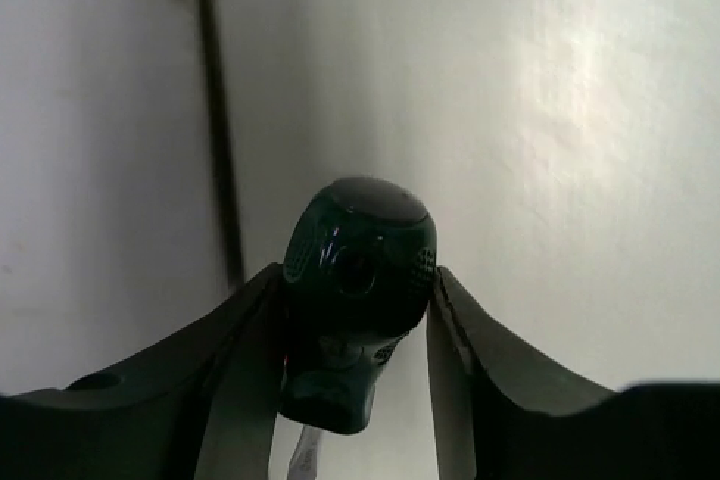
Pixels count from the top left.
**Question:** Give me the width of the stubby green screwdriver, please.
**Answer:** Maybe 3.1 cm.

**Question:** How big is the stubby green screwdriver along its longest side?
**Answer:** It comes to about 5.9 cm.

**Question:** I'd like the distance from the camera to the stubby green screwdriver.
**Answer:** Close to 12.2 cm.

